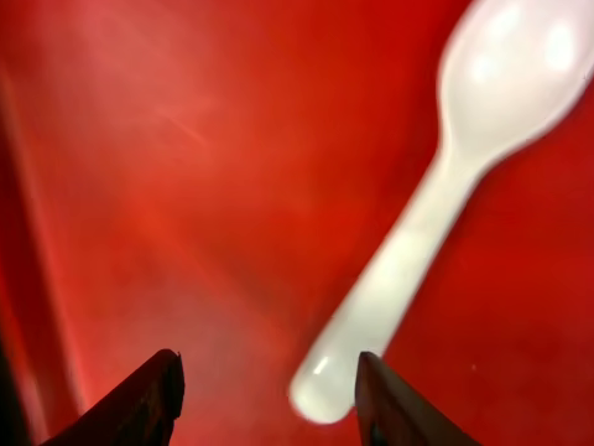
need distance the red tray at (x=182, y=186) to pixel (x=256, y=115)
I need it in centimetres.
3.8cm

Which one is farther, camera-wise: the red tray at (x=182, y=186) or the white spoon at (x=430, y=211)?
the red tray

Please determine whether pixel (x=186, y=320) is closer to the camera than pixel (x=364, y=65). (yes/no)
no

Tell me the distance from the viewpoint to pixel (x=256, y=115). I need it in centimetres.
13.3cm

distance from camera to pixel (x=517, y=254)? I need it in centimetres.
12.5cm

